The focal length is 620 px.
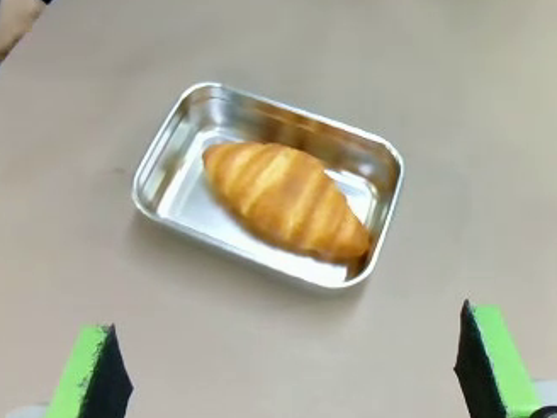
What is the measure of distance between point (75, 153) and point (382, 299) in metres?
0.284

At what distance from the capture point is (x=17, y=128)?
518 mm

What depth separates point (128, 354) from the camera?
0.441 metres

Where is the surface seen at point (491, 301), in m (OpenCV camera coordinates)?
(0.170, 0.076, 0.472)

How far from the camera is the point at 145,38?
1.857ft

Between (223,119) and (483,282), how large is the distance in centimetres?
25.3

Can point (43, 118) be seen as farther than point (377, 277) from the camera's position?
Yes

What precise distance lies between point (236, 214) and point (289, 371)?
0.126 meters

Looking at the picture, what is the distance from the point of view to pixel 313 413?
431 mm

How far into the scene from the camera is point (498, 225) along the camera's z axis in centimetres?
50.2

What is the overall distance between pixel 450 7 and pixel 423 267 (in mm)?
290

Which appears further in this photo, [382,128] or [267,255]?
[382,128]

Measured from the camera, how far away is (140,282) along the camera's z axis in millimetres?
466

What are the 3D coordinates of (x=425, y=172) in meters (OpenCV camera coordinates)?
(0.126, -0.030, 0.519)

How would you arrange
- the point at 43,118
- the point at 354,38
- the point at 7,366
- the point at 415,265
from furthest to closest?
the point at 354,38
the point at 43,118
the point at 415,265
the point at 7,366

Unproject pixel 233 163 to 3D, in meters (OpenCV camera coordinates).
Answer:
(-0.035, -0.035, 0.476)

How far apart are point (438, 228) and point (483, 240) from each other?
0.040 m

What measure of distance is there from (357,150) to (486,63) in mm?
195

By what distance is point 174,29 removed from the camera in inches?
22.51

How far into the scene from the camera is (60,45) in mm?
560

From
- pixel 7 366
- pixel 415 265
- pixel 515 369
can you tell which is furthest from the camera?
pixel 415 265

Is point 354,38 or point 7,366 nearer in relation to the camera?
point 7,366

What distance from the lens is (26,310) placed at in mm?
452
